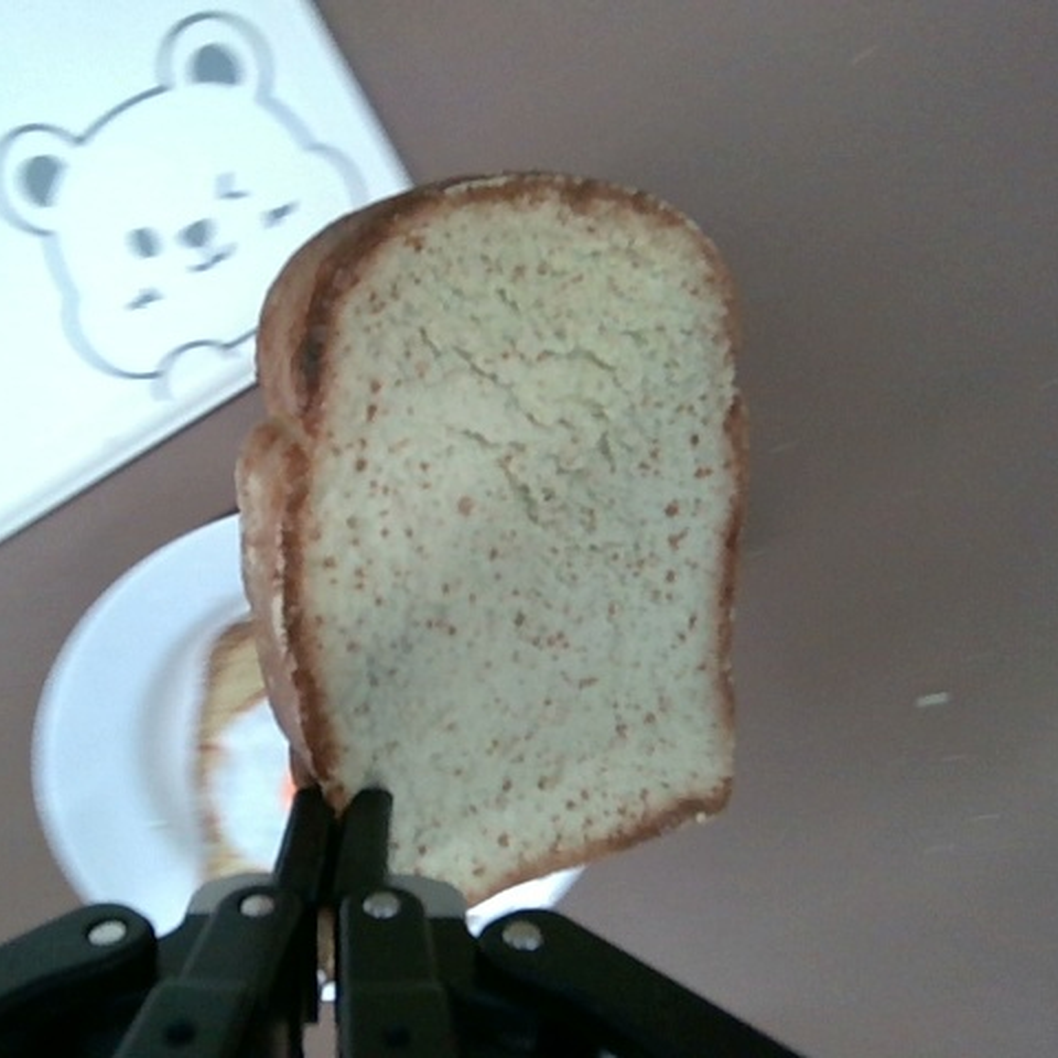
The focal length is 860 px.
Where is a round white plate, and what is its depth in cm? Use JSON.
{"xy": [115, 726], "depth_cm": 32.7}
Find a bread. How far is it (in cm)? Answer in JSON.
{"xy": [492, 468], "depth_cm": 14.4}
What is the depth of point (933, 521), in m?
0.37
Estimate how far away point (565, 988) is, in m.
0.10
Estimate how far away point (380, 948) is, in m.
0.11
